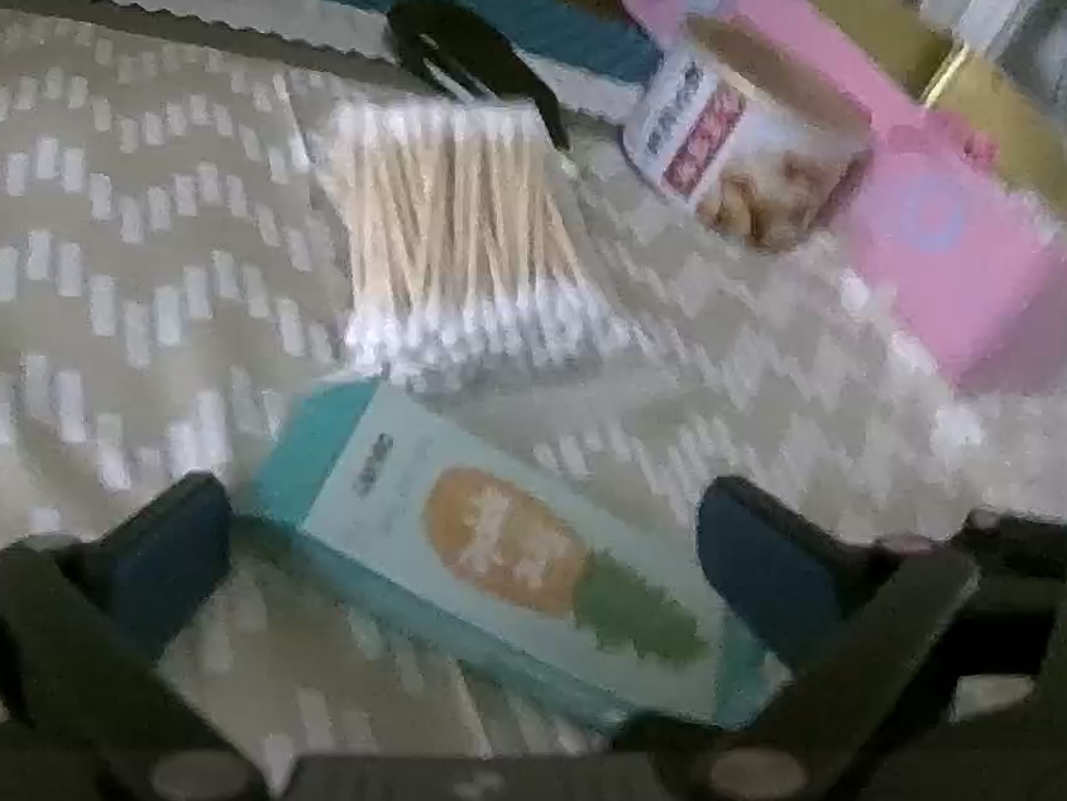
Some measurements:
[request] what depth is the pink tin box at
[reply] about 29.6 cm
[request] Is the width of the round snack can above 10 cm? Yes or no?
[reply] no
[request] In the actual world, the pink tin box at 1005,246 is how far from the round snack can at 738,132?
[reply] about 10.6 cm
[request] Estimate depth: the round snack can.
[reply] about 31.3 cm
